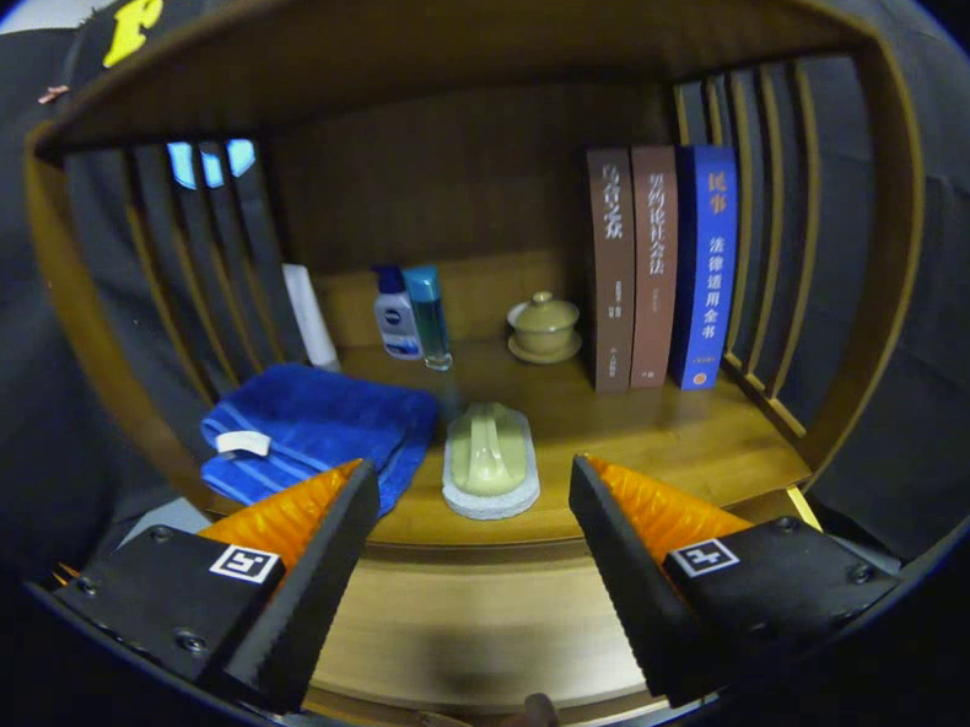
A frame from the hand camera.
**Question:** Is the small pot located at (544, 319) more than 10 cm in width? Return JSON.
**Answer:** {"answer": false}

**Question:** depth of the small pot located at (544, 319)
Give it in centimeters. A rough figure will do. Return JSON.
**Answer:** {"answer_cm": 44}

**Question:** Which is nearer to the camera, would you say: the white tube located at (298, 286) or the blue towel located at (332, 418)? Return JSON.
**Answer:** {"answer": "blue towel"}

